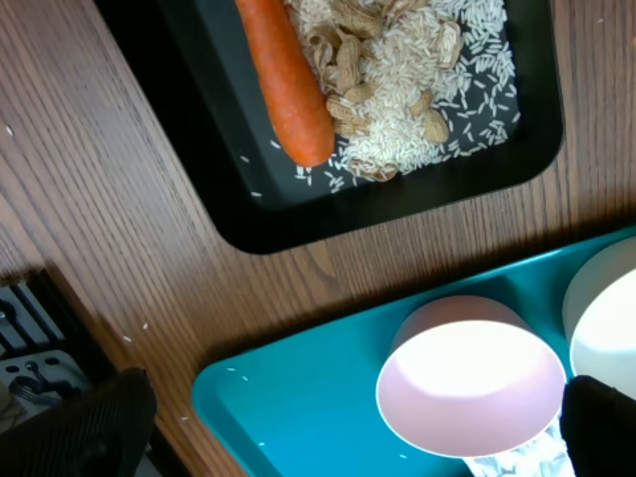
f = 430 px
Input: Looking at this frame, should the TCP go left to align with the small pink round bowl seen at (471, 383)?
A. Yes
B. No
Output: B
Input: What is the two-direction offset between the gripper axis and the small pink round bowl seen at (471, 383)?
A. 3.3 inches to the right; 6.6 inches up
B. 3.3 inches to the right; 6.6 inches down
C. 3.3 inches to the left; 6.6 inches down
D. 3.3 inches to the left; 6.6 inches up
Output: B
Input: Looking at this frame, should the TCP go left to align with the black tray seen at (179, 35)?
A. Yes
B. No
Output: A
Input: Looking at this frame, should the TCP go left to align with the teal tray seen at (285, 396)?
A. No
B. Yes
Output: B
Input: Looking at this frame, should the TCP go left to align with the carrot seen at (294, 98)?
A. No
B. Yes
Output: B
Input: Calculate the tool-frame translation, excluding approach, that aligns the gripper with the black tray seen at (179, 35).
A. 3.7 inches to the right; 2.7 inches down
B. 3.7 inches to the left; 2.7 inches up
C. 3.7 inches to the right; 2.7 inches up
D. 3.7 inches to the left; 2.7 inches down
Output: B
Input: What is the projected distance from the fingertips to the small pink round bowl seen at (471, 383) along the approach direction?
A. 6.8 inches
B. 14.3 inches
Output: A
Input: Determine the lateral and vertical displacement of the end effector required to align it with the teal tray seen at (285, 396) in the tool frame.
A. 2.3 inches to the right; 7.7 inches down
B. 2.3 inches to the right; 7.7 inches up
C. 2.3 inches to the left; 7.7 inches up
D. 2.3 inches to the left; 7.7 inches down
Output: D
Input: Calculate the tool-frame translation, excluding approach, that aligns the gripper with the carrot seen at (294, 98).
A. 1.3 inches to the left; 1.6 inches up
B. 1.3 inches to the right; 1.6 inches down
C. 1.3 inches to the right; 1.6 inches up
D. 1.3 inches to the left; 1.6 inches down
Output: A
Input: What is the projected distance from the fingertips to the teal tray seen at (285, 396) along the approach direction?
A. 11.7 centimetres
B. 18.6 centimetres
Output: B
